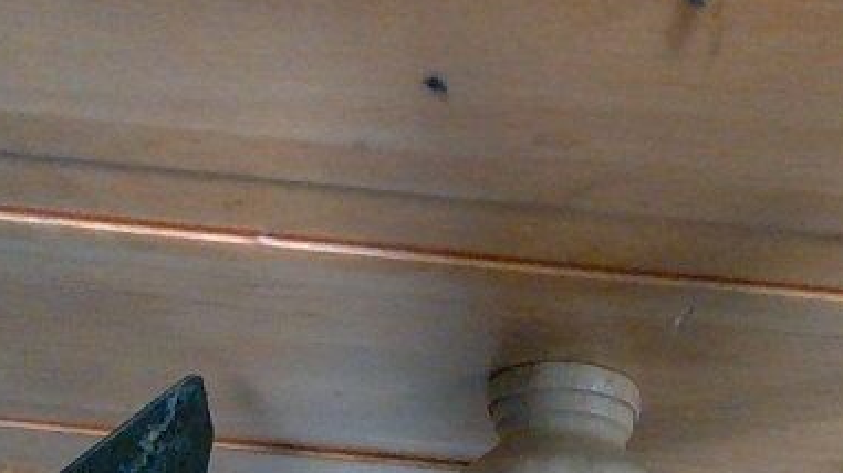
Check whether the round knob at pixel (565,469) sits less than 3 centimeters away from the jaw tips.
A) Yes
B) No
A)
